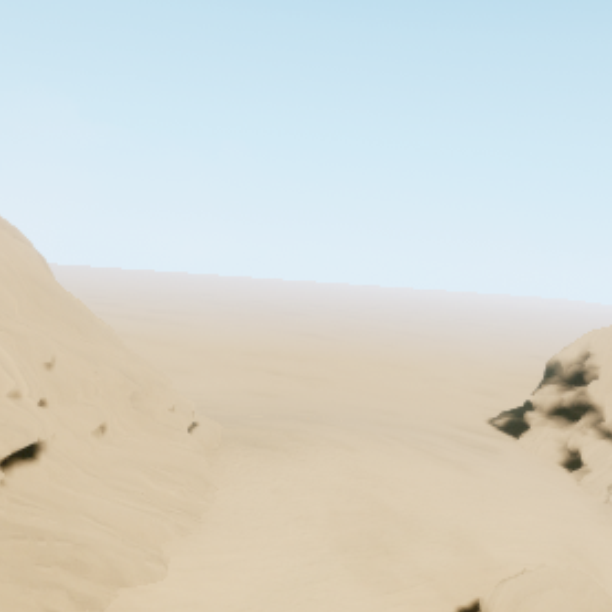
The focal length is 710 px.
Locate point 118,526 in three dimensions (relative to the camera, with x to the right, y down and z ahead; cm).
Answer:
(-821, 984, 2976)

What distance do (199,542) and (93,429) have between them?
24.8 feet

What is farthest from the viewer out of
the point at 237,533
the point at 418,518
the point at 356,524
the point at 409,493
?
the point at 409,493

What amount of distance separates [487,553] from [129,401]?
21.7 metres

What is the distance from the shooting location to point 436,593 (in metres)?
32.8

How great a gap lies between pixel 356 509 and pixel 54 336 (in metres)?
18.8

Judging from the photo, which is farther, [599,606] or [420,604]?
[420,604]

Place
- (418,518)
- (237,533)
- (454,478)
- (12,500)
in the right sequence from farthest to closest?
(454,478) > (418,518) > (237,533) > (12,500)

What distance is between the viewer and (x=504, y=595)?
91.8 feet

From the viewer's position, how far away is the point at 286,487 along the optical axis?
131ft

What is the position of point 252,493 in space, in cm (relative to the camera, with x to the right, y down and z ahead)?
(-297, 1082, 3852)

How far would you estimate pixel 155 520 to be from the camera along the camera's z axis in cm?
3140

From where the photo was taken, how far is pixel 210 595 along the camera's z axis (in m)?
28.7

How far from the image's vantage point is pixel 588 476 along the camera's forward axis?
6636 cm

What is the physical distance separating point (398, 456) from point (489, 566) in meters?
15.3

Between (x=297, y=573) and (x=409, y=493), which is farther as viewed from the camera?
(x=409, y=493)

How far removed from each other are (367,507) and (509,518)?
1127 cm

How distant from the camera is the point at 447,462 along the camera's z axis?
5450 centimetres

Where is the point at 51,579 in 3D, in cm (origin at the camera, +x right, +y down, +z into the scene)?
(-942, 1028, 2489)

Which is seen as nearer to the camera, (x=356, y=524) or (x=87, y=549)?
(x=87, y=549)

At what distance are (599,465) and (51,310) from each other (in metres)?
53.8

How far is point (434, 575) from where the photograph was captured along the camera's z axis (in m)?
34.3

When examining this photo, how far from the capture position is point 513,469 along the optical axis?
62.6 metres
